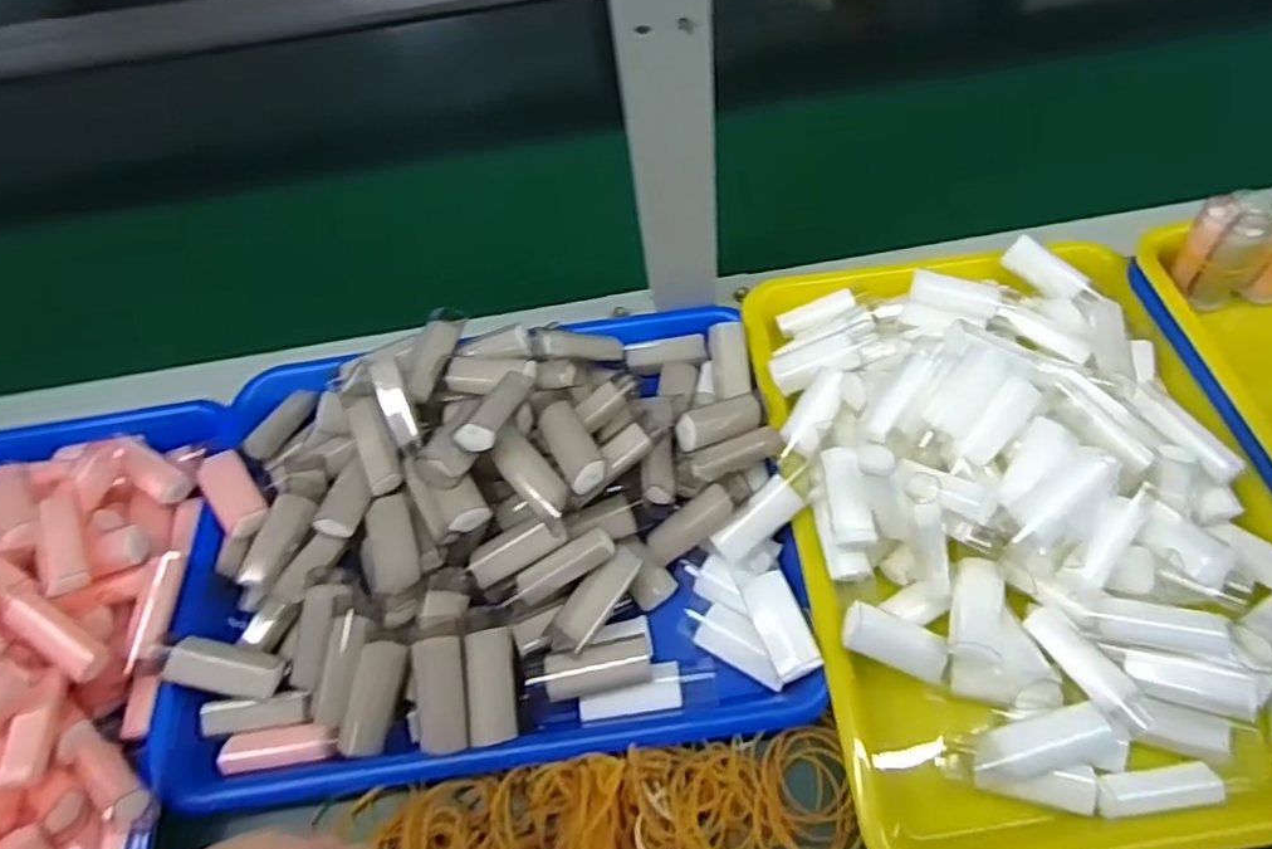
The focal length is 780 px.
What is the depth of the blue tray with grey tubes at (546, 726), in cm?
41.7
